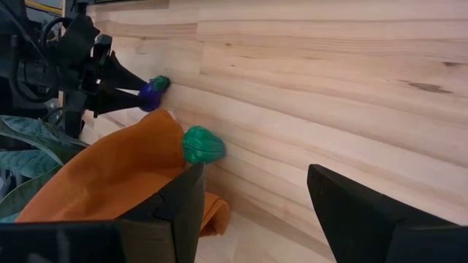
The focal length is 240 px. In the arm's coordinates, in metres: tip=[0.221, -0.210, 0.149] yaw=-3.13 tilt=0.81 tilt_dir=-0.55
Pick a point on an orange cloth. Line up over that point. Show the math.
Orange cloth: at (127, 165)
Going straight down, the gripper lands at: (352, 158)
Gap right in the picture ~ -0.212 m
Gap up in the picture ~ -0.013 m
Picture right, in the arm's axes = (cos(yaw), sin(yaw)) = (cos(-3.13), sin(-3.13)) = (-1.000, -0.012)
Picture up, in the arm's axes = (-sin(yaw), cos(yaw)) = (0.012, -1.000)
Move = gap right * picture right + gap up * picture up = -0.212 * (-1.000, -0.012) + (-0.013) * (0.012, -1.000) = (0.212, 0.016) m
Goal = tip + move = (0.221, -0.210) + (0.212, 0.016) = (0.433, -0.194) m
Distance to move = sqrt(0.212**2 + 0.016**2) = 0.213 m
Already lined up (within 0.02 m)? 0.213 >= 0.02, so no
